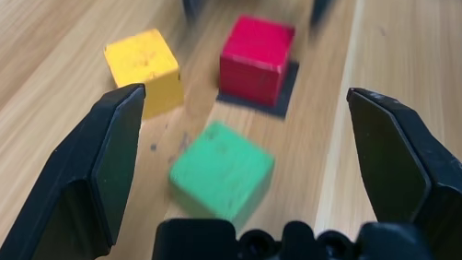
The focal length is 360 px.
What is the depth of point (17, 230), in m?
0.065
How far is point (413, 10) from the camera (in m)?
0.312
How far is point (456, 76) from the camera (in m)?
0.266
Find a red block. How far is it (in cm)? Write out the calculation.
Position in the image: (254, 56)
Edges: (243, 98), (265, 20)
Size in pixels = sqrt((265 - 243)^2 + (98 - 20)^2) = 81 px
Real size: about 5.5 cm
Depth = focal length * real size / size in pixels = 360 * 5.5 / 81 = 24.4 cm
